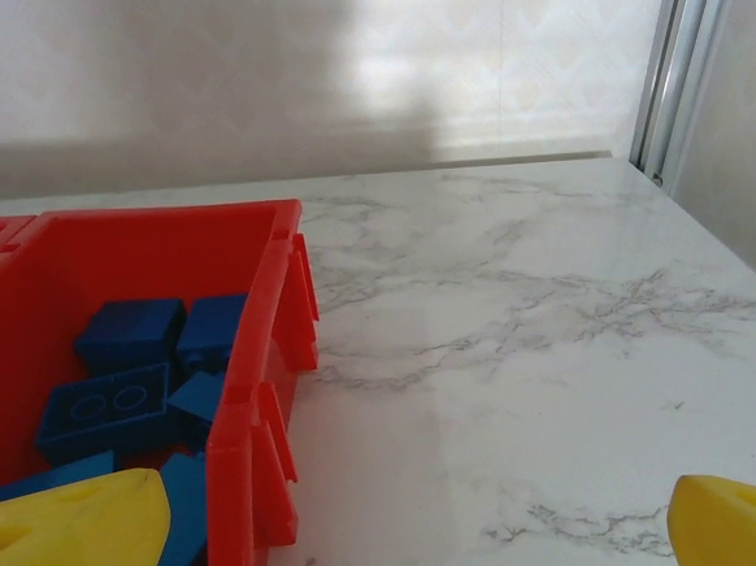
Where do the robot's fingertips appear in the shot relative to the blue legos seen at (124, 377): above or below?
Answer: below
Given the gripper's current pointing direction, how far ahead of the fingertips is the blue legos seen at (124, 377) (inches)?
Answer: 4.6 in
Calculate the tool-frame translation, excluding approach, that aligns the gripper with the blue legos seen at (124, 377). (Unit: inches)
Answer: left: 5.1 in and down: 2.0 in
